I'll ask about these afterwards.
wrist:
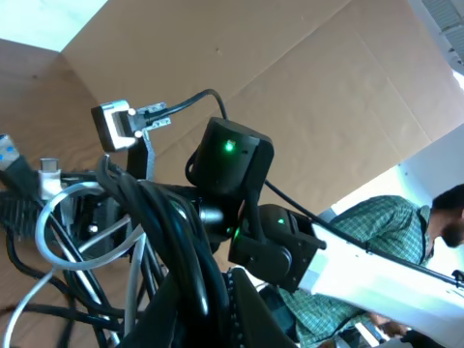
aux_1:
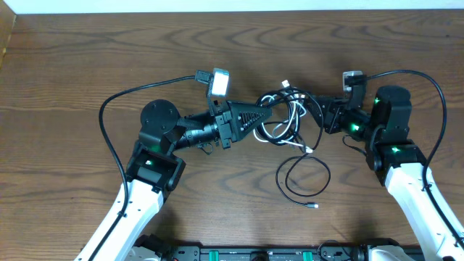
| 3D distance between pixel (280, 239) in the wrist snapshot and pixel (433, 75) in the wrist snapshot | 72.9 cm |
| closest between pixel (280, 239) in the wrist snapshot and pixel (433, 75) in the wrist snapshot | Pixel (280, 239) in the wrist snapshot |
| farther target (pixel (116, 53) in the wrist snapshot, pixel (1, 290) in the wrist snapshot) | Pixel (116, 53) in the wrist snapshot |
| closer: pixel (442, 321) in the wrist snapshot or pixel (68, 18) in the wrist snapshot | Pixel (442, 321) in the wrist snapshot |
